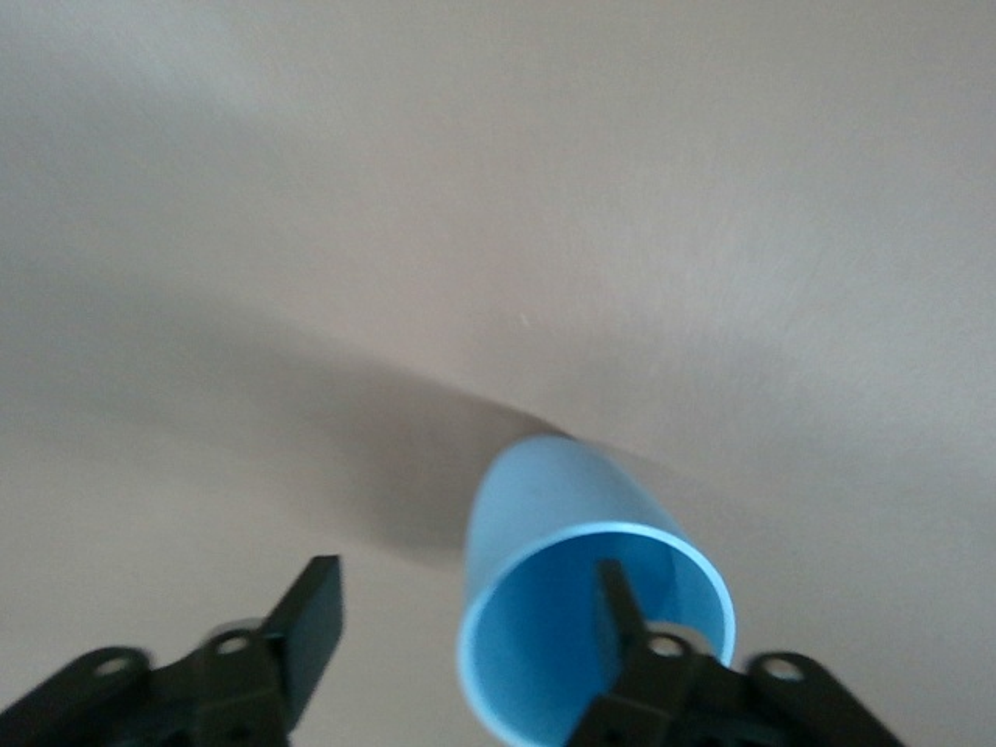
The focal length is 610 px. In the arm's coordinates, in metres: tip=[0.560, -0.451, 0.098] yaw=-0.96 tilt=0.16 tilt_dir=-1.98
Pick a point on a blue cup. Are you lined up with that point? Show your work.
Blue cup: pixel (557, 509)
Where the gripper would land: (465, 608)
Offset right in the picture ≈ 0.027 m
Offset up in the picture ≈ 0.024 m
Picture right, in the arm's axes = (cos(yaw), sin(yaw)) = (cos(-0.96), sin(-0.96)) = (0.574, -0.819)
Picture up, in the arm's axes = (-sin(yaw), cos(yaw)) = (0.819, 0.574)
Move = offset right × picture right + offset up × picture up = 0.027 × (0.574, -0.819) + 0.024 × (0.819, 0.574) = (0.035, -0.008) m
New position = tip + move = (0.560, -0.451) + (0.035, -0.008) = (0.595, -0.459) m
Length of the move = √(0.035² + (-0.008)²) = 0.036 m
Lined up (within 0.02 m)? 0.036 ≥ 0.02, so no
